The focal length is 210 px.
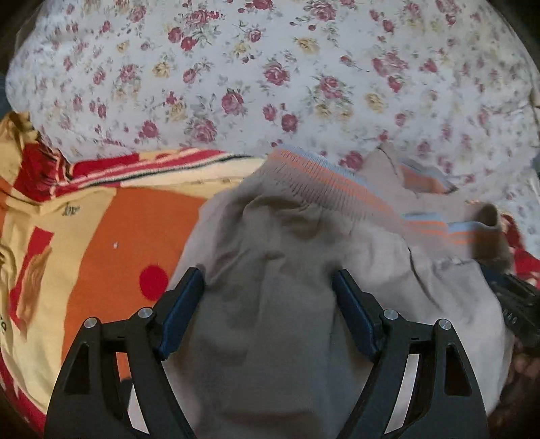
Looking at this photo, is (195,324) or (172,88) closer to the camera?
(195,324)

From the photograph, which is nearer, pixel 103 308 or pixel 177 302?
pixel 177 302

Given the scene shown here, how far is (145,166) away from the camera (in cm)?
22.5

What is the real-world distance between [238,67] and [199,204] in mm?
161

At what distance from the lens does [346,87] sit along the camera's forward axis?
192mm

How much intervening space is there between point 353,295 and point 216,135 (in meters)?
0.217

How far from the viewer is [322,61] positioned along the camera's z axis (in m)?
0.181

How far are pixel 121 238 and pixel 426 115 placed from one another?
1.314 feet

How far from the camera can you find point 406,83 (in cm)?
18.4

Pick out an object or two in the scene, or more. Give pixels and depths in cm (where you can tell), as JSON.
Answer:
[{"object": "white rose-print sheet", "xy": [270, 68], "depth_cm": 18.5}, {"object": "grey-beige jacket", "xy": [270, 320]}]

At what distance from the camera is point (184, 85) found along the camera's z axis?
191 millimetres

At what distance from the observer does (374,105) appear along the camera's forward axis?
0.198 metres

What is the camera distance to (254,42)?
0.172 meters

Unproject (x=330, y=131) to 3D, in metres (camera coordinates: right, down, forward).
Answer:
(0.073, -0.104, 0.218)

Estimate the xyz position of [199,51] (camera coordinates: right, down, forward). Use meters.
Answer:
(-0.080, -0.200, 0.174)

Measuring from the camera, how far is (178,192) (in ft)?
0.713

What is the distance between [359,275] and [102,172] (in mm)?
315

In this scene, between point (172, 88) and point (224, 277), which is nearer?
point (224, 277)
